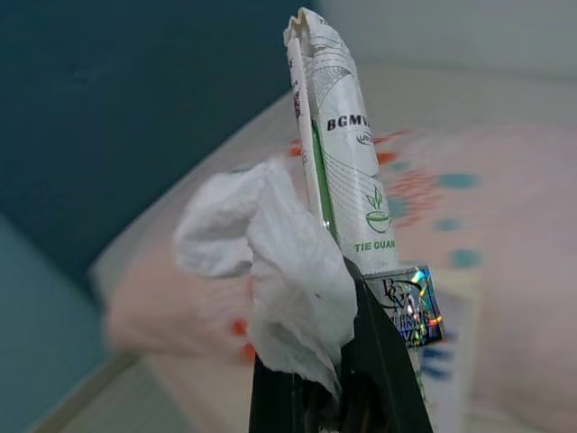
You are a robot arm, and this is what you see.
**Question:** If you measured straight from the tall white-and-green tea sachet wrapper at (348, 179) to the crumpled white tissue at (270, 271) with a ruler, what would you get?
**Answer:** 6.4 centimetres

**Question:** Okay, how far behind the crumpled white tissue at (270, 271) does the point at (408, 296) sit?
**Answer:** 3.7 centimetres

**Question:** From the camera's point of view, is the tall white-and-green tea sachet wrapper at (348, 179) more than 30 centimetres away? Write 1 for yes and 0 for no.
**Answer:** 0

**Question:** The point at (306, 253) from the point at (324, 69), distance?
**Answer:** 9.4 centimetres

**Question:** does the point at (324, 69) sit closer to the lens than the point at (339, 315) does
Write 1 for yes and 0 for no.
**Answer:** 0

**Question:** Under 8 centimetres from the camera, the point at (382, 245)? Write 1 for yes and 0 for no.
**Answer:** 0

